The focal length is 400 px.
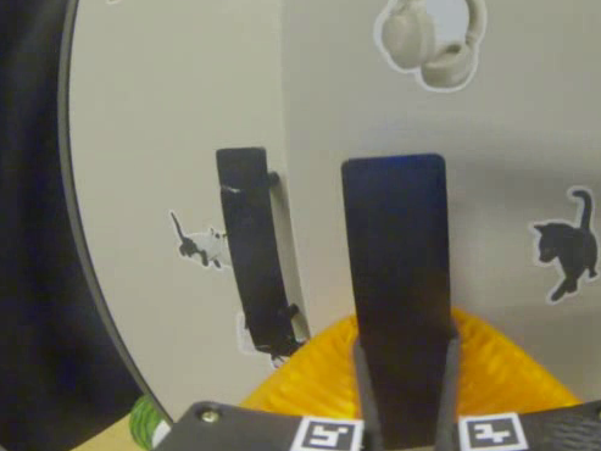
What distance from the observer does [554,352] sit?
0.163 m

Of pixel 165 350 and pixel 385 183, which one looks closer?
pixel 385 183

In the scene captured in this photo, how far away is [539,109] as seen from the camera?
0.127 meters

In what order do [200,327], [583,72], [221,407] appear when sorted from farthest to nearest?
[200,327], [583,72], [221,407]

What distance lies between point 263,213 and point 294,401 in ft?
0.400

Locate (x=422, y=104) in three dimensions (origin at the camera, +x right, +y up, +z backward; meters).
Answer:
(0.047, 0.054, -0.142)

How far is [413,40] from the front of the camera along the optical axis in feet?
0.440

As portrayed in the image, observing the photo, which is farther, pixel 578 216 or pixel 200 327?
pixel 200 327

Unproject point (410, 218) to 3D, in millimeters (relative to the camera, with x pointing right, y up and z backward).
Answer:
(33, 2, -115)

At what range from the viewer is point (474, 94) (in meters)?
0.134

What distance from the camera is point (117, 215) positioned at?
0.287 metres

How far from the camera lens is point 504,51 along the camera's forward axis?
12.4 centimetres

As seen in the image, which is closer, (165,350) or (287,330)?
(287,330)

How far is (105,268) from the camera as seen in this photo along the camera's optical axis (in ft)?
1.041

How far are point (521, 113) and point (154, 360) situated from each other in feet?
1.202

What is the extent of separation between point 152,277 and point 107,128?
0.129 metres

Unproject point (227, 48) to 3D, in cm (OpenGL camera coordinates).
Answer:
(-4.8, 11.2, -20.4)

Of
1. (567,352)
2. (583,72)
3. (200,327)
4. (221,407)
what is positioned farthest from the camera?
(200,327)

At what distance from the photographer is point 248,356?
0.285 m

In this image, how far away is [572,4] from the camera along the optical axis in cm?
10.5

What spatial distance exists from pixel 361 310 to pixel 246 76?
0.156m

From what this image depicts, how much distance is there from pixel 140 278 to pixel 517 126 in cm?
29.0

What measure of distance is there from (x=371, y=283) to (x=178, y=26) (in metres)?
0.212
